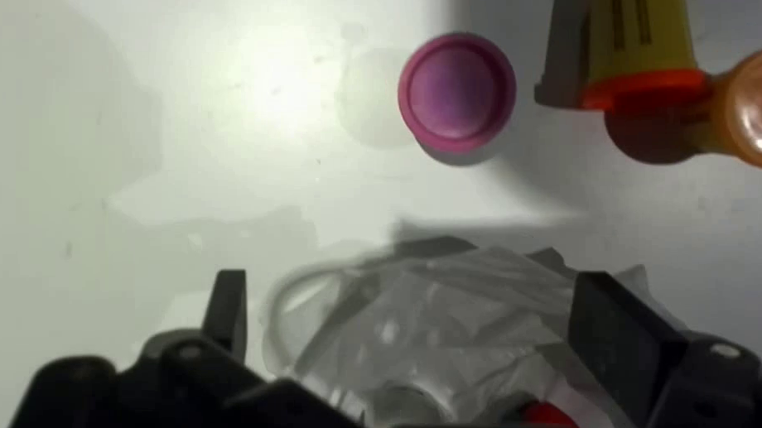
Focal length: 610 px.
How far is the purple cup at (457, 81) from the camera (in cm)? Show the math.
Actual size ≈ 5.2 cm
Edge pixels: (457, 33), (457, 152)
Apparent size = 152 - 33 = 119 px
Distance = focal length * actual size / apparent size = 610 * 5.2 / 119 = 26.7 cm
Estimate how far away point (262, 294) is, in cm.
34.8
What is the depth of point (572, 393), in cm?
32.1
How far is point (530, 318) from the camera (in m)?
0.297
